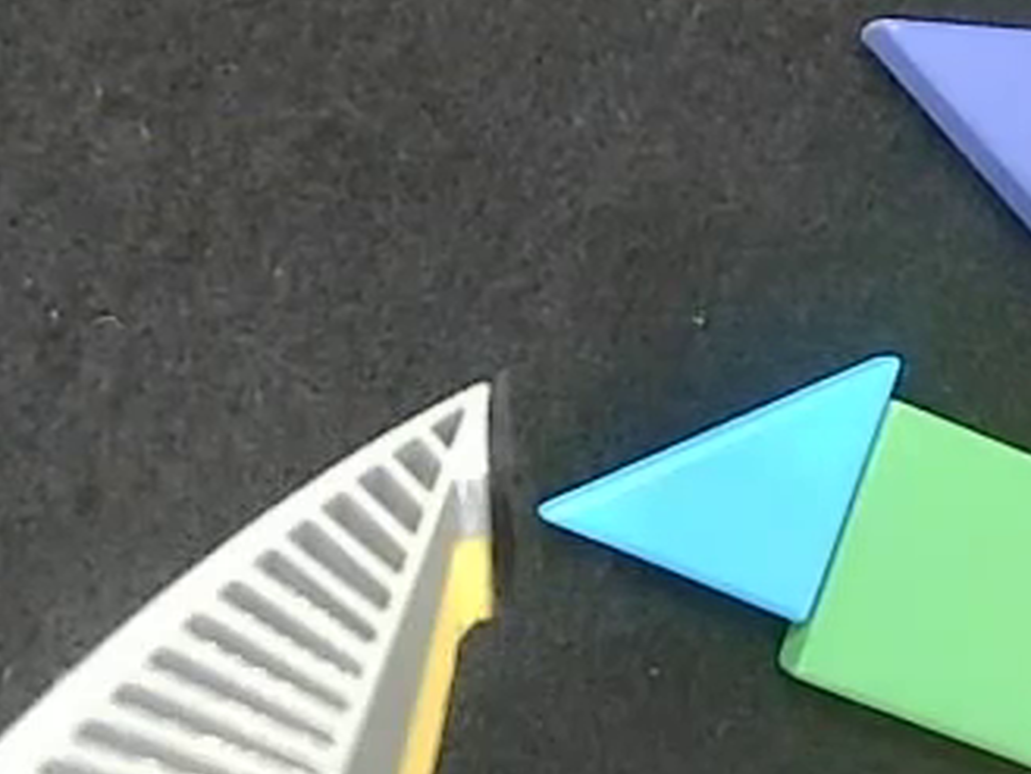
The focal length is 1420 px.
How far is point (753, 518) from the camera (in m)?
0.17
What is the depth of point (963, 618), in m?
0.17
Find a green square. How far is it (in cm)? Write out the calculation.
Location: (954, 622)
Endpoints: (912, 721), (1020, 453)
Apparent size = √((1020 - 912)² + (721 - 453)²) = 289 px
True size ≈ 3.4 cm
Distance = focal length · true size / apparent size = 1420 · 3.4 / 289 = 16.7 cm
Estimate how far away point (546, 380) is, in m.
0.17
